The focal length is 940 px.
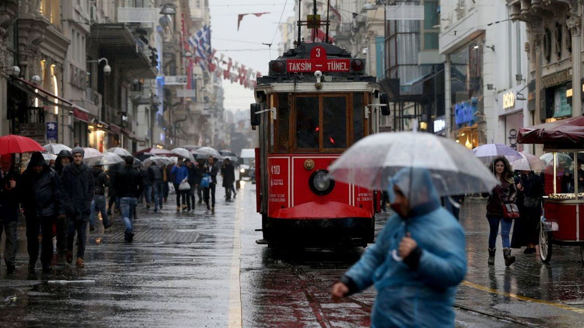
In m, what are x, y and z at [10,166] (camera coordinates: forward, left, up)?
(13.50, 4.04, -0.04)

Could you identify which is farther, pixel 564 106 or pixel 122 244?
pixel 564 106

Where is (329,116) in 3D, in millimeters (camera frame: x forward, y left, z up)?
(14883, -595, 753)

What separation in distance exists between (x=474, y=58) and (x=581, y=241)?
32903mm

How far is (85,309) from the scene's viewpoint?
381 inches

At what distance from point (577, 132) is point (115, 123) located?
43.4 meters

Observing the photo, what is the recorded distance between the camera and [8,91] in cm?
3100

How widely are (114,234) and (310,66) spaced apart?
7197 millimetres

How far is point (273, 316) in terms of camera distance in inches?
365

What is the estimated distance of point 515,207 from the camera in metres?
13.9

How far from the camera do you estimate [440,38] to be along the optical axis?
51.0 m

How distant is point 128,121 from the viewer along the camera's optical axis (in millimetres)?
60438

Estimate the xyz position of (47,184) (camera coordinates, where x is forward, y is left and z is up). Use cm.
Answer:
(1333, 346, -29)

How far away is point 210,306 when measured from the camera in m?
9.92

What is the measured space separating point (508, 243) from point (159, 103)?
211 ft

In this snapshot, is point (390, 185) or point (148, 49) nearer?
point (390, 185)

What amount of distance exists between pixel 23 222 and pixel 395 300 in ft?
69.4

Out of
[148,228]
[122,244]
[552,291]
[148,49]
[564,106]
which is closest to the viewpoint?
[552,291]

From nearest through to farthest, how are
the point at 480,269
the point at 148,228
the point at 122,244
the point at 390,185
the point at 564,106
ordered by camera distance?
the point at 390,185 < the point at 480,269 < the point at 122,244 < the point at 148,228 < the point at 564,106

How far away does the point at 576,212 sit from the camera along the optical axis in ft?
45.6

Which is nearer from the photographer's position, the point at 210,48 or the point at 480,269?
the point at 480,269

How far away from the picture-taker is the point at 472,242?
58.6 ft

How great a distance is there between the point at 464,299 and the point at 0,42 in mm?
22319
